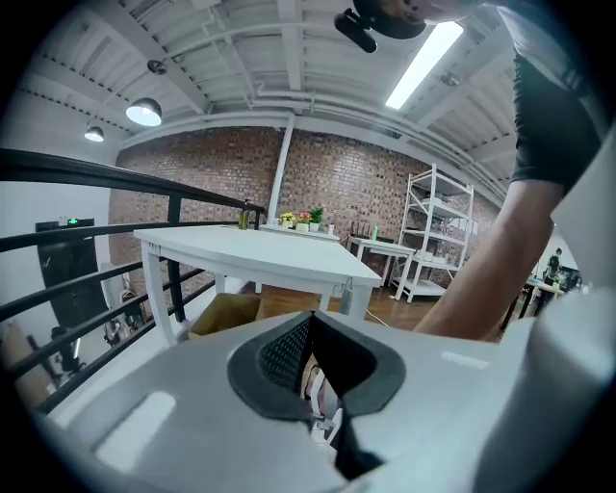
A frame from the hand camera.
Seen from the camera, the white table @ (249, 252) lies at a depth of thirty-three centimetres.
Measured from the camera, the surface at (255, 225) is one hundred eighty-eight centimetres away.
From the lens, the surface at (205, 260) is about thirty-one centimetres away.
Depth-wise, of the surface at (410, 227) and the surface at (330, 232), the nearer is the surface at (330, 232).
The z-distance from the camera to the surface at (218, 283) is eighty-six centimetres.
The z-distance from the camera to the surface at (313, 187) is two hundred one centimetres.
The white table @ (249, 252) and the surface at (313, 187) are one hundred eighty-eight centimetres apart.
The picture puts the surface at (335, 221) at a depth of two hundred eight centimetres.
